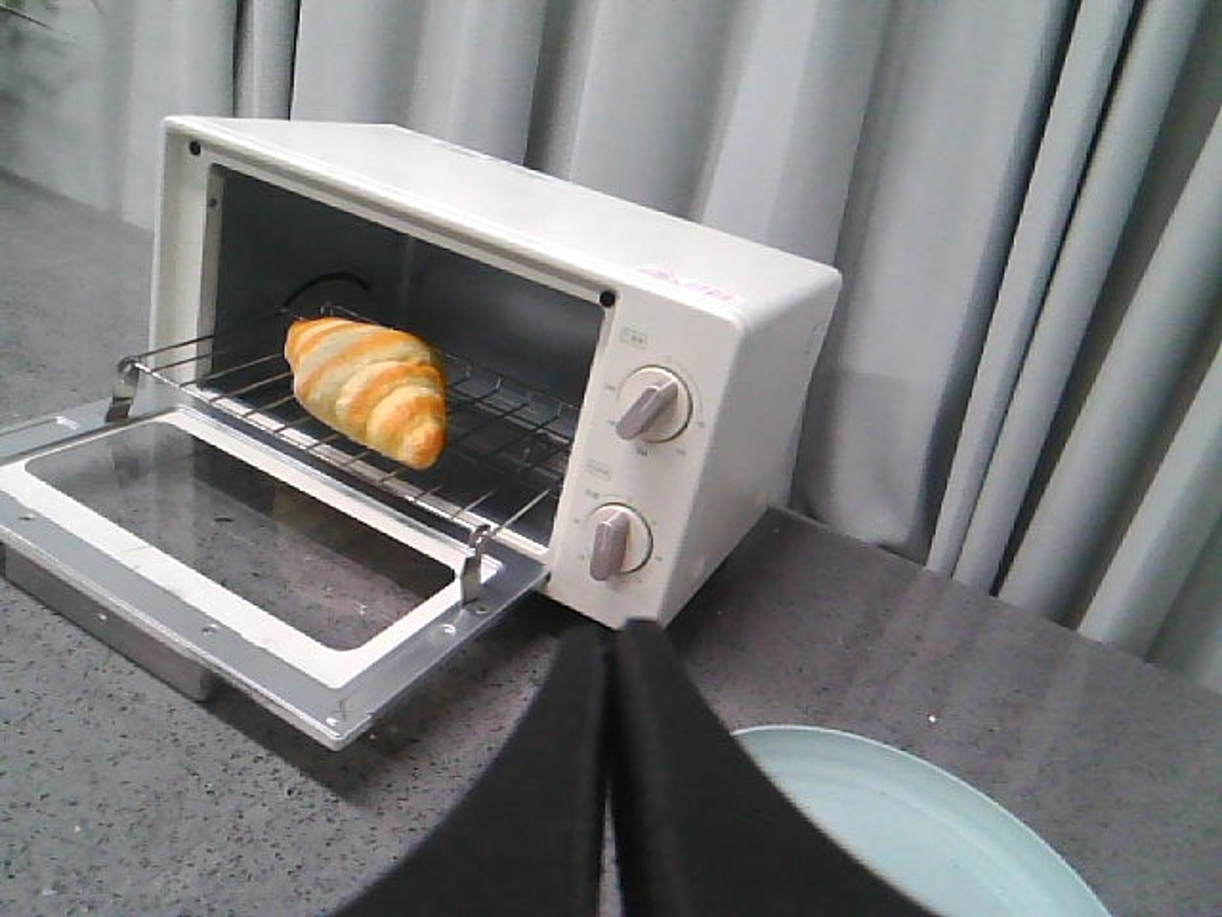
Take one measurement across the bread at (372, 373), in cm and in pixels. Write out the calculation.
Actual size ≈ 6.3 cm
Opposite edges: (344, 433), (392, 331)
Apparent size = √((392 - 344)² + (433 - 331)²) = 113 px
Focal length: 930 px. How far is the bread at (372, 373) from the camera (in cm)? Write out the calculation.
Distance from the camera = focal length × actual size / apparent size = 930 × 6.3 / 113 = 51.8 cm
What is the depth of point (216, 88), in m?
0.91
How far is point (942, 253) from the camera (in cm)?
66.5
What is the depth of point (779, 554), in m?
0.66
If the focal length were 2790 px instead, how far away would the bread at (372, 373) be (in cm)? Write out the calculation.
Distance from the camera = focal length × actual size / apparent size = 2790 × 6.3 / 113 = 155.5 cm
